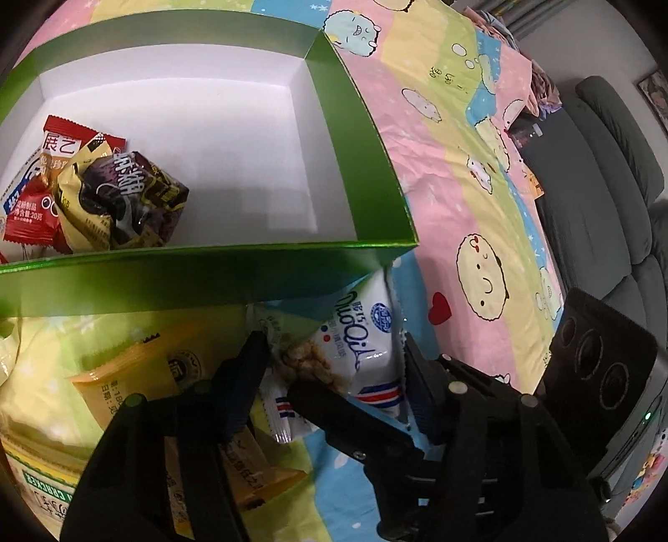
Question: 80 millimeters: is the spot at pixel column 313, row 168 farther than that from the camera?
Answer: yes

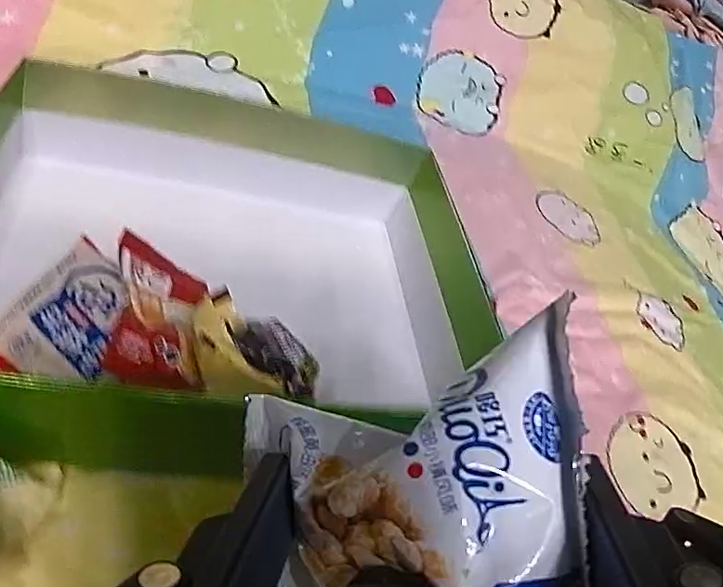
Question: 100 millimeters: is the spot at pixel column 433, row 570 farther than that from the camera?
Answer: no

